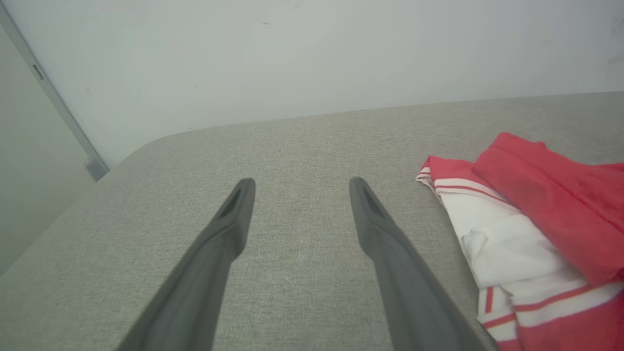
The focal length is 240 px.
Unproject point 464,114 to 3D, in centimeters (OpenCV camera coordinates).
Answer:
(25.1, -10.1, 38.3)

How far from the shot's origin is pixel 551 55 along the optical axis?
539mm

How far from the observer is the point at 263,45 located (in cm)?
54.9

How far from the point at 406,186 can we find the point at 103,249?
0.33 meters

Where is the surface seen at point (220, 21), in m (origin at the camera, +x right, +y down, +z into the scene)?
(-0.209, -0.352, 0.521)

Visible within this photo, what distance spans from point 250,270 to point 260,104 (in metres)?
0.52

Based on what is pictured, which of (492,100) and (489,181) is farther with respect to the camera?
(492,100)

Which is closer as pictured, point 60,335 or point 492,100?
point 60,335

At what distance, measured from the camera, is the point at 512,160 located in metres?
0.20

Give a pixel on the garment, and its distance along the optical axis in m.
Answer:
(537, 209), 0.181 m

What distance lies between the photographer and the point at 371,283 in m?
0.19

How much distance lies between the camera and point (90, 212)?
0.31m

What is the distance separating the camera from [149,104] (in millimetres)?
642

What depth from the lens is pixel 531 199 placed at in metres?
0.19

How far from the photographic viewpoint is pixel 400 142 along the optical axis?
329 mm

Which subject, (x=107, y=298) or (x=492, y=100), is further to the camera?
(x=492, y=100)

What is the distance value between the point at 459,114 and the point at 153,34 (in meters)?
0.68

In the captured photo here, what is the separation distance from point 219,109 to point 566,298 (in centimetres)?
70.5
